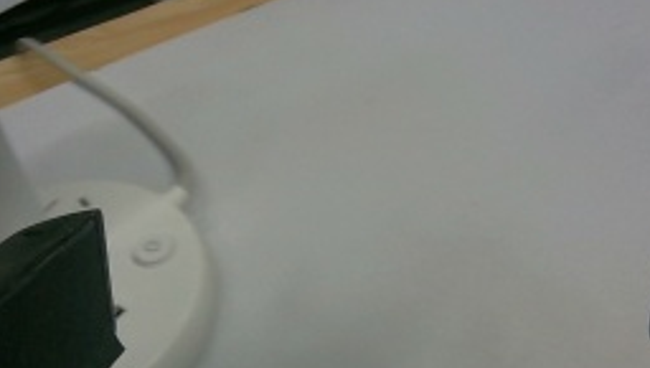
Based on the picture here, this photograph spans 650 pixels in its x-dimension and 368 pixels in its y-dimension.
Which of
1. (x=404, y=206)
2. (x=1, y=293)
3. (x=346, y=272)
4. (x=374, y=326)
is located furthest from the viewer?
(x=404, y=206)

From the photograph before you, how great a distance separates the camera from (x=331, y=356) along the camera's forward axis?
0.700ft

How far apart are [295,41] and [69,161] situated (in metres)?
0.17

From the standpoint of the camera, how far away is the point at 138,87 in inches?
13.84

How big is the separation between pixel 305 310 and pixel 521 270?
0.323 ft

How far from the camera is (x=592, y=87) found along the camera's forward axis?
1.151 feet

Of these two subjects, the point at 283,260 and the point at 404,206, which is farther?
the point at 404,206

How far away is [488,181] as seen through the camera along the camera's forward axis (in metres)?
0.29

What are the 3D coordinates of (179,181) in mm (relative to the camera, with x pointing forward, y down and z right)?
(287, -1, -76)

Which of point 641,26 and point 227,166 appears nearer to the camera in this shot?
point 227,166

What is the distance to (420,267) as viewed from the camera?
24.5 cm

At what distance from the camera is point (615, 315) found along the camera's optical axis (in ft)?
0.74

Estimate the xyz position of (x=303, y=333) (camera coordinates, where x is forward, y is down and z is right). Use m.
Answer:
(0.221, 0.061, -0.009)

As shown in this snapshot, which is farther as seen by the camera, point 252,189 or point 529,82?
point 529,82

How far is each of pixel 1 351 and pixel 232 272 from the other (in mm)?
182

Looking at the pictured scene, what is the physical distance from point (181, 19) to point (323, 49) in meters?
0.12

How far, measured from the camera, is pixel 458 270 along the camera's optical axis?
24.4cm

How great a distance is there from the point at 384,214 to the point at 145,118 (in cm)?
15.2

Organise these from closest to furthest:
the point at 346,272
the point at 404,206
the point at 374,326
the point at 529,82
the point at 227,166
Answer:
the point at 374,326
the point at 346,272
the point at 404,206
the point at 227,166
the point at 529,82

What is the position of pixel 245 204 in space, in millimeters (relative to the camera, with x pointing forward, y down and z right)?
(275, 10, -40)

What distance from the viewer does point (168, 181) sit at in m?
0.29

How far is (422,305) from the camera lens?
231mm

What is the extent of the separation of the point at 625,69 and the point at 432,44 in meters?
0.13
